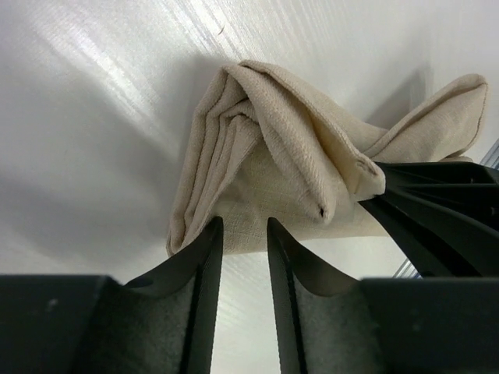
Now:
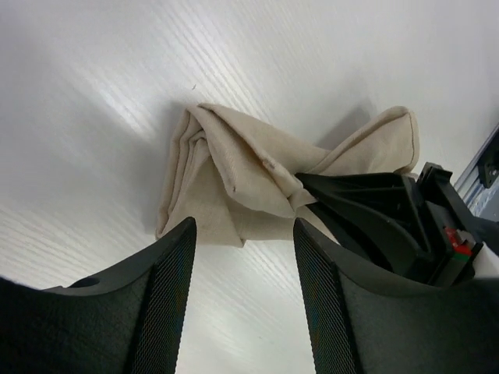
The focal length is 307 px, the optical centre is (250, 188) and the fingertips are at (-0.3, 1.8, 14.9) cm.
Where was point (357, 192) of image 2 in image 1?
[429, 187]
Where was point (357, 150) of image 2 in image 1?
[420, 130]
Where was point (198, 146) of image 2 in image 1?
[237, 125]
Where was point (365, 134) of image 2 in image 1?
[428, 109]
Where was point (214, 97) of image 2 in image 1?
[250, 49]
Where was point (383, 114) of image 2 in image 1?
[453, 84]
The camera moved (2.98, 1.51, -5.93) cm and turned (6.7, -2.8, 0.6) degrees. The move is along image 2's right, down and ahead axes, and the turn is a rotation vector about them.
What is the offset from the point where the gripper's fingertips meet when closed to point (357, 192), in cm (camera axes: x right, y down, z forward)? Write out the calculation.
In image 1: (429, 187)
Lens distortion: small
Corrected for the turn = (429, 187) rotated by (-6.7, 2.8, -0.6) degrees = (451, 222)
Disparity in x = 451 - 357 = 94 px
Pixels from centre = 451 - 250 = 201 px
Depth = (focal length · move right - pixels from centre · move ahead) / disparity = (307 · 2.98 - 201 · (-5.93)) / 94 = (914.86 - (-1191.93)) / 94 = 2106.79 / 94 = 22.4 cm
Right of the camera = (x - centre x) · depth / focal length = (357 - 250) · 22.4 / 307 = 7.8 cm
Down from the camera = (y - centre y) · depth / focal length = (192 - 188) · 22.4 / 307 = 0.3 cm
Offset = (right, down, depth) - fingertips = (7.8, 0.3, 22.4) - (-0.3, 1.8, 14.9) = (8.1, -1.5, 7.5) cm
Would closing now pinch that exact spot? no
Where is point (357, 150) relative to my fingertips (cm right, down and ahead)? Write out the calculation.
In image 1: (420, 130)
Lens distortion: small
Corrected for the turn = (420, 130) rotated by (-6.7, 2.8, -0.6) degrees = (437, 164)
Disparity in x = 437 - 357 = 80 px
Pixels from centre = 437 - 250 = 187 px
Depth = (focal length · move right - pixels from centre · move ahead) / disparity = (307 · 2.98 - 187 · (-5.93)) / 80 = (914.86 - (-1108.91)) / 80 = 2023.77 / 80 = 25.3 cm
Right of the camera = (x - centre x) · depth / focal length = (357 - 250) · 25.3 / 307 = 8.8 cm
Down from the camera = (y - centre y) · depth / focal length = (150 - 188) · 25.3 / 307 = -3.1 cm
Offset = (right, down, depth) - fingertips = (8.8, -3.1, 25.3) - (-0.3, 1.8, 14.9) = (9.1, -4.9, 10.4) cm
Would closing now pinch that exact spot? no
